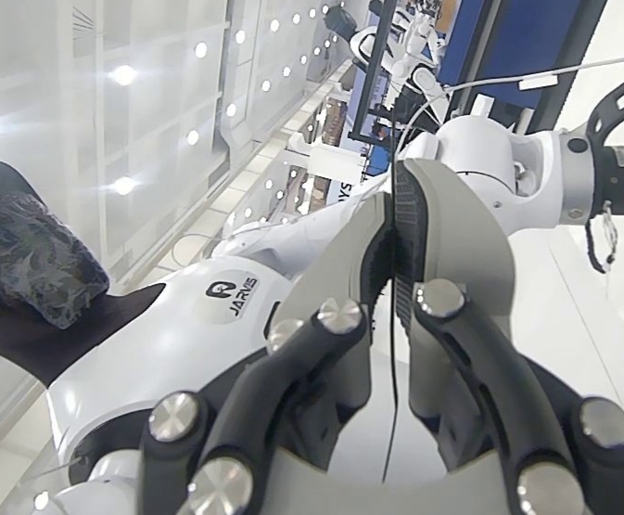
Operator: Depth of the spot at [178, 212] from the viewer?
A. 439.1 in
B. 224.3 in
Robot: B.
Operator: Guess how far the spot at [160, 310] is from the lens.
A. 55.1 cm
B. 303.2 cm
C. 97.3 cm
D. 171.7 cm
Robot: A.
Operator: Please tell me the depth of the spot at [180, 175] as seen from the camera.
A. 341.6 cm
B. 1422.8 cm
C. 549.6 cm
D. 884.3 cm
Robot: C.
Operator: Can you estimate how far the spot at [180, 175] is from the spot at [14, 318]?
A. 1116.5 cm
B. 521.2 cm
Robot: B.
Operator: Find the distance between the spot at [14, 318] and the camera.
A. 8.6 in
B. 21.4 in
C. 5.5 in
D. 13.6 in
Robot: B.
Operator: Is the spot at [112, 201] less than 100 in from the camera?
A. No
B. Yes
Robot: A.
